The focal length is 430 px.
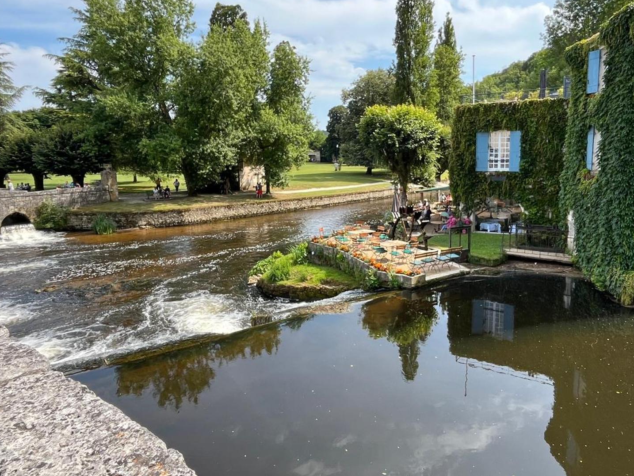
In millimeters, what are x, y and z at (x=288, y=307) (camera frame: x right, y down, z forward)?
(-836, 2107, 13665)

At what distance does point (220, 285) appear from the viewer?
1640 cm

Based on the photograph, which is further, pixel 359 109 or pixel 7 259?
pixel 359 109

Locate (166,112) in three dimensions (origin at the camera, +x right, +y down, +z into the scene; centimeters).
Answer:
(-1113, -944, 3298)

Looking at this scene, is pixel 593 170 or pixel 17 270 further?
pixel 17 270

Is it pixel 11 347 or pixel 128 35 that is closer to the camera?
pixel 11 347

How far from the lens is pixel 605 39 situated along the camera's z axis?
39.9 feet

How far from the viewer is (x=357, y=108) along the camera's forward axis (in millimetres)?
55427

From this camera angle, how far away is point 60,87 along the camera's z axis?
143 ft

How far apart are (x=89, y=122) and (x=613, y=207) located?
3249 centimetres

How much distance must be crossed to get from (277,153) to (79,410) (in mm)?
32637

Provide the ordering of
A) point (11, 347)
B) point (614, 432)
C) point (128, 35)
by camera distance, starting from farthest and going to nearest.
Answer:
1. point (128, 35)
2. point (614, 432)
3. point (11, 347)

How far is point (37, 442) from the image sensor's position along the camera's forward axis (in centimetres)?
250

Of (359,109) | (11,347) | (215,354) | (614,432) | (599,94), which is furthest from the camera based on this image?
(359,109)

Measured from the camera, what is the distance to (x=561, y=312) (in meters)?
11.4

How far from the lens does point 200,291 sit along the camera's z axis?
1586cm

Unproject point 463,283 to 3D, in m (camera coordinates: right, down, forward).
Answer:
(5.02, 1.52, 14.43)

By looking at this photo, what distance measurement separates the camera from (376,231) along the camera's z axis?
796 inches

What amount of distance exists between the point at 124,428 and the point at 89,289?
15.6 m

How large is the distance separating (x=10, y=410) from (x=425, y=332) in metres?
9.49

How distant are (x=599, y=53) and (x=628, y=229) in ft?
19.0

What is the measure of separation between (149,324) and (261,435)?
682 centimetres

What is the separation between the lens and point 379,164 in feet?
79.2
